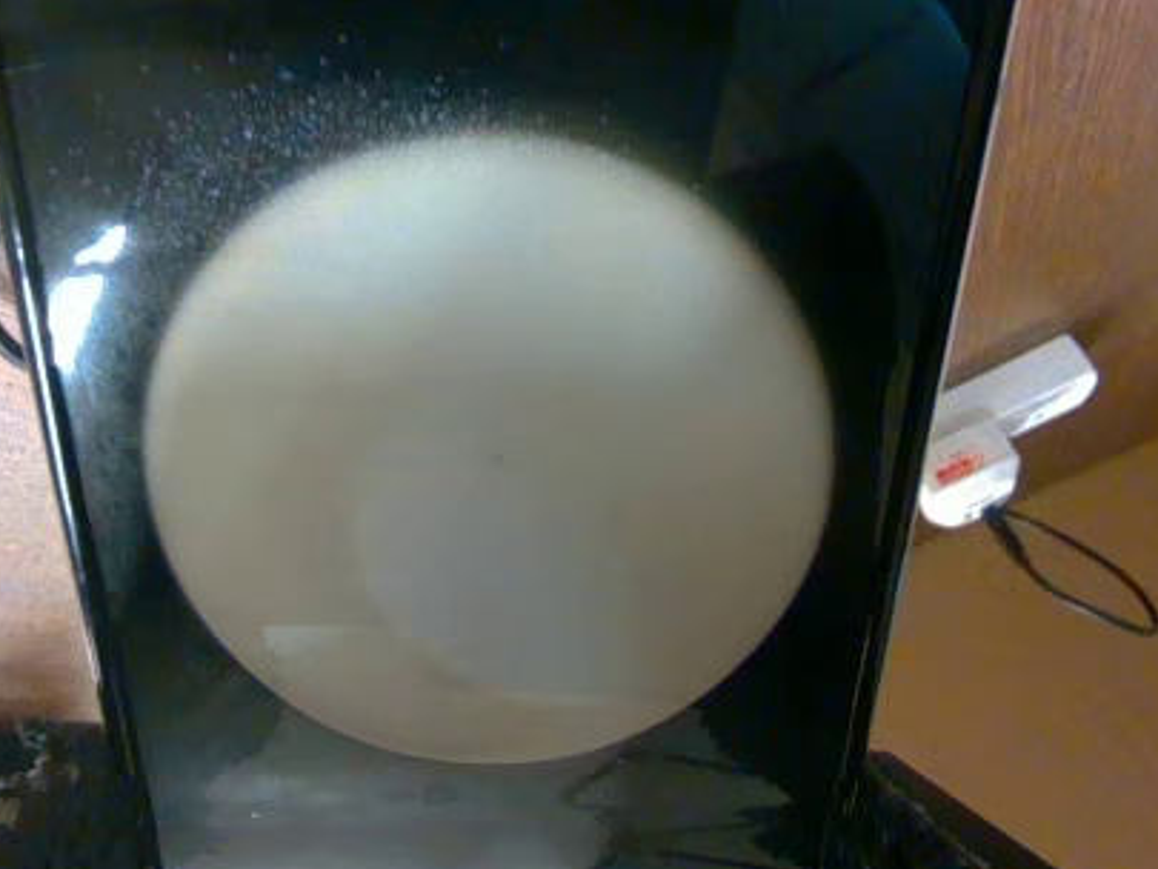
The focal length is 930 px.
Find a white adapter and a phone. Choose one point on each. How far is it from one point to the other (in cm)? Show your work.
White adapter: pixel (1039, 384), depth ~ 47.5 cm
Phone: pixel (190, 75), depth ~ 6.6 cm
Gap in the image plane ~ 29.8 cm
Depth gap = 47.5 - 6.6 = 40.9 cm
Total distance = sqrt(gap in the image plane**2 + depth gap**2) = sqrt(29.8**2 + 40.9**2) = 50.6 cm
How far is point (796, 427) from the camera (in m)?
0.077
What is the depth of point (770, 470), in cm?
7.8
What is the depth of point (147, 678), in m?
0.084
